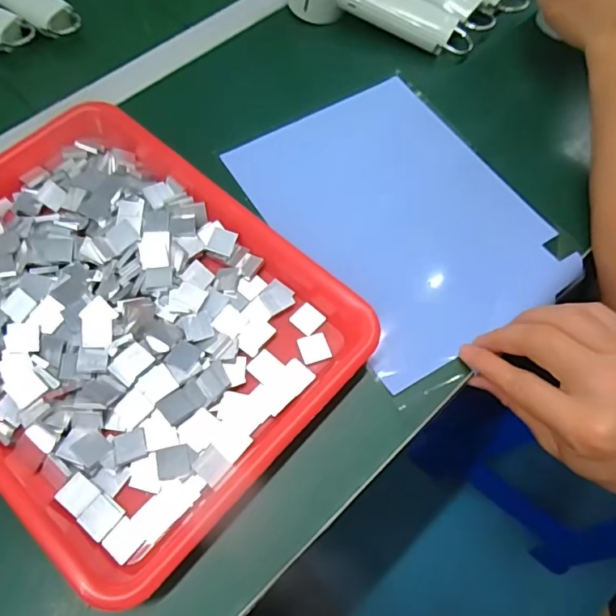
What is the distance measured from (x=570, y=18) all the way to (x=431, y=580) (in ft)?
3.39

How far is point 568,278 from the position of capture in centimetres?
40.5

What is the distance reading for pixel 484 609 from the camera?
1025mm

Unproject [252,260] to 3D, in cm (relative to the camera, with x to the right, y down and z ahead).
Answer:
(-4.5, -3.7, 37.9)

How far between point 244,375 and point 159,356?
61 millimetres

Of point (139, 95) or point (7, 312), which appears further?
point (139, 95)

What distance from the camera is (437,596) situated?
1038 millimetres

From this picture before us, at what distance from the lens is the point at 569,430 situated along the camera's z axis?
0.29 metres

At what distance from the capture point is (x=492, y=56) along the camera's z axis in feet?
1.70

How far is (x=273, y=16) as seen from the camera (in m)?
0.53

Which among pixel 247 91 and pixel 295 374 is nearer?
pixel 295 374

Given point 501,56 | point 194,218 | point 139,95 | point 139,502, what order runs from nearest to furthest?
point 139,502 → point 194,218 → point 139,95 → point 501,56

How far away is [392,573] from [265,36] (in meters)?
1.03

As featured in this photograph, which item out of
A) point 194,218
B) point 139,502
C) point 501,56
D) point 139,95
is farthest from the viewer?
point 501,56

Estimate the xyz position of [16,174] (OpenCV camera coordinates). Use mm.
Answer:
(-249, -114, 400)

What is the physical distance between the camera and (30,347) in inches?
12.78

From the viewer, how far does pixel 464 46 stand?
509 millimetres

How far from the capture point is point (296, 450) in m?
0.32

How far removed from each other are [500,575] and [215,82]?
108.3 cm

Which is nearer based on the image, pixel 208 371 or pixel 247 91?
pixel 208 371

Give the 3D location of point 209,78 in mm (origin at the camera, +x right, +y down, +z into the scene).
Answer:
(-105, -238, 507)

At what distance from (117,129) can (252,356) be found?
0.24 metres
